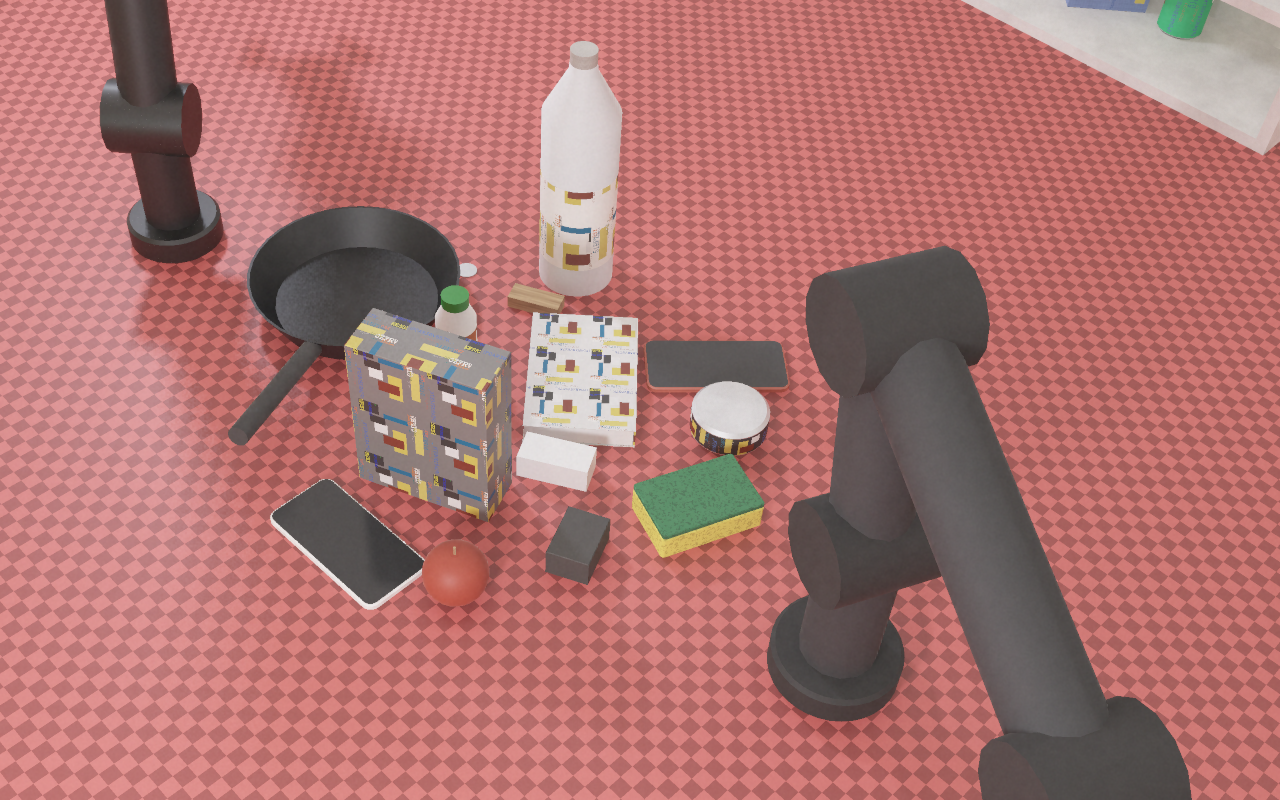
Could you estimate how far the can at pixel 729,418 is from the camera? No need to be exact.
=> 1.6 m
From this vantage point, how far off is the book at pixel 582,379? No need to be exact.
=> 1.6 m
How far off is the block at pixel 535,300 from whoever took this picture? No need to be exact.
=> 1.7 m
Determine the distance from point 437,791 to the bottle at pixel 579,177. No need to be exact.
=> 0.7 m
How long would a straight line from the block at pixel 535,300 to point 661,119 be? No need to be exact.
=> 0.4 m
